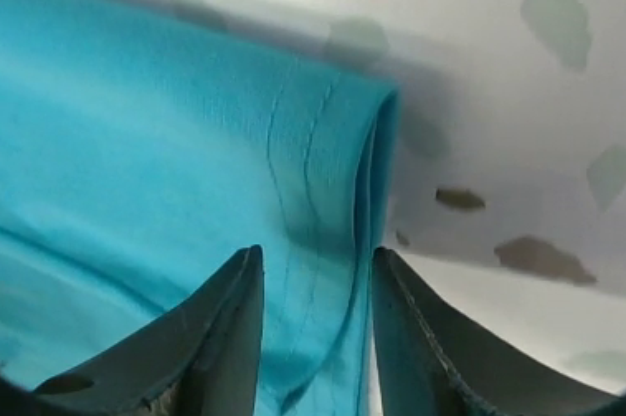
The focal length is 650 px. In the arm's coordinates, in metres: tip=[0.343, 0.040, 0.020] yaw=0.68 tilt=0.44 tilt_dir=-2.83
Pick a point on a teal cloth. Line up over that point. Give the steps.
Teal cloth: pixel (35, 154)
Spot straight below the gripper: (330, 239)
Offset right in the image ~ -0.098 m
Offset up in the image ~ -0.010 m (measured parallel to the ground, though from here the point appears above the landing spot)
Image right, in the arm's axes = (cos(yaw), sin(yaw)) = (cos(0.68), sin(0.68)) = (0.778, 0.629)
Image up, in the arm's axes = (-sin(yaw), cos(yaw)) = (-0.629, 0.778)
Move = offset right * image right + offset up * image up = -0.098 * (0.778, 0.629) + (-0.010) * (-0.629, 0.778) = (-0.070, -0.069) m
New position = tip + move = (0.343, 0.040) + (-0.070, -0.069) = (0.273, -0.029) m
Length of the move = sqrt((-0.070)**2 + (-0.069)**2) = 0.098 m
Lined up to begin with (within 0.02 m)? 0.098 >= 0.02, so no
